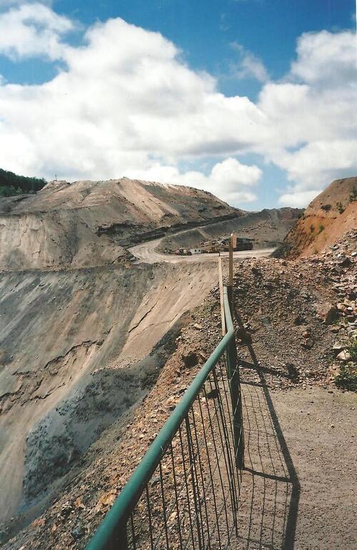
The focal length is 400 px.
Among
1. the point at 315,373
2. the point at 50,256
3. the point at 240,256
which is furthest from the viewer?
the point at 50,256

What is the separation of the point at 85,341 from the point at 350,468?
1559 centimetres

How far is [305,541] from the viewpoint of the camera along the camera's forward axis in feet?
12.1

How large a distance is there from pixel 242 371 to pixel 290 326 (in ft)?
6.71

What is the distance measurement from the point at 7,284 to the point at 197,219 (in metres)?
26.7

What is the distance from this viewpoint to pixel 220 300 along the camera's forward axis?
10.1 metres

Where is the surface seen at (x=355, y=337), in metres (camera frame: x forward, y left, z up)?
(8.80, -3.87, -1.37)

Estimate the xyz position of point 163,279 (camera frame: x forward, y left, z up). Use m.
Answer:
(19.91, 0.72, -0.23)

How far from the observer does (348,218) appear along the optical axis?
1534 centimetres

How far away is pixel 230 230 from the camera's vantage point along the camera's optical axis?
4809cm

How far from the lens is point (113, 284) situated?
2127 centimetres

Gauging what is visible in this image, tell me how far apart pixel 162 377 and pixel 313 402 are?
5233mm

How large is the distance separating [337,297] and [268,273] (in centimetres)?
185

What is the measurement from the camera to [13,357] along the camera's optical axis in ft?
67.1

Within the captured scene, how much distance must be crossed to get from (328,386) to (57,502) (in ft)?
21.7

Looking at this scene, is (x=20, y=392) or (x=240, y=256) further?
(x=240, y=256)

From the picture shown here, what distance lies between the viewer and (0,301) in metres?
25.2

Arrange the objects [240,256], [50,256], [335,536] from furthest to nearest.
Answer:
[50,256], [240,256], [335,536]

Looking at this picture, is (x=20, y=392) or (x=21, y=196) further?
(x=21, y=196)

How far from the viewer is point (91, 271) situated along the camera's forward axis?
23.0 meters

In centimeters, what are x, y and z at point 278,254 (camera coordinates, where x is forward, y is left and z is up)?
(2205, -546, 112)

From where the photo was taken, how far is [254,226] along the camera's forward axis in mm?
50719

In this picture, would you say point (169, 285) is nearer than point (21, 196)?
Yes
